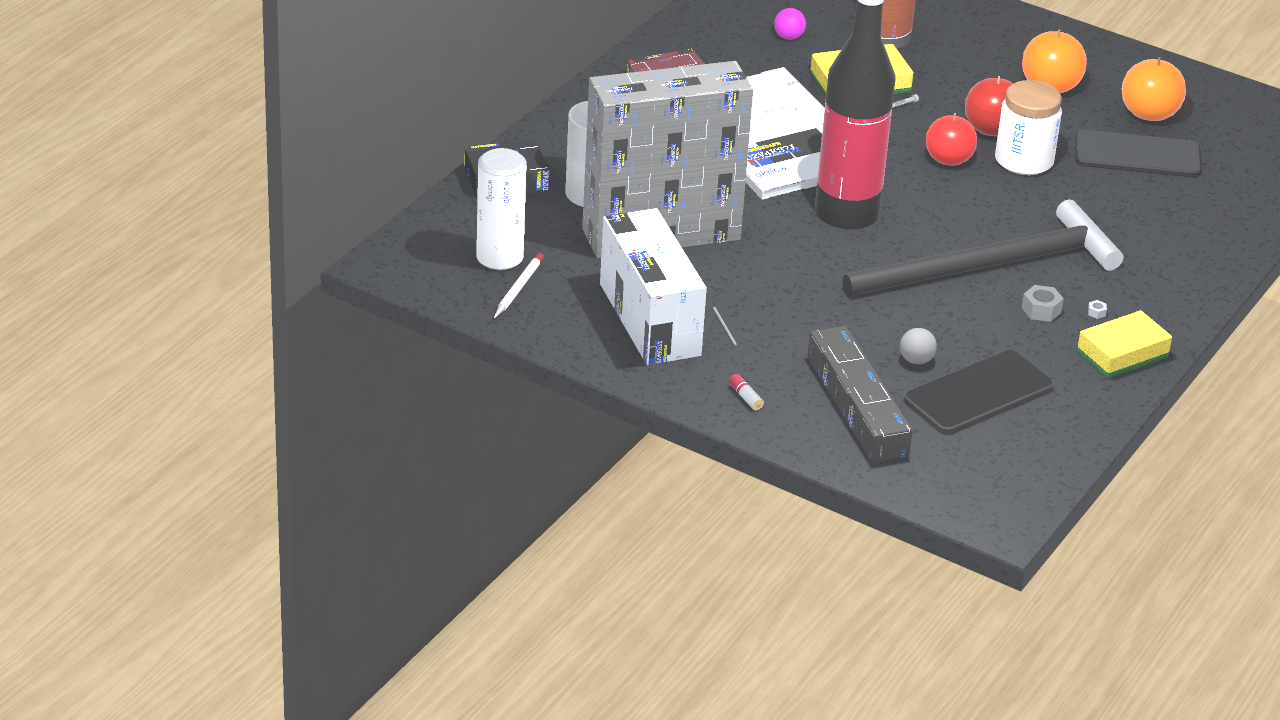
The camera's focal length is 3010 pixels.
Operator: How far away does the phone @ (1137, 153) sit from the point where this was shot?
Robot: It's roughly 3.6 m from the lens.
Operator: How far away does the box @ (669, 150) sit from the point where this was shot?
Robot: It's roughly 3.3 m from the lens.
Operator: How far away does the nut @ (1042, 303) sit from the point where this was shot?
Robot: It's roughly 3.3 m from the lens.
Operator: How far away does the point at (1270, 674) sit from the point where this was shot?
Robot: It's roughly 4.1 m from the lens.
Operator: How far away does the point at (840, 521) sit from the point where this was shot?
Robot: It's roughly 4.3 m from the lens.
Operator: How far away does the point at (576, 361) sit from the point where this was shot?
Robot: It's roughly 3.2 m from the lens.
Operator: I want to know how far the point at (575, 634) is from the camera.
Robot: I'd estimate 4.1 m.
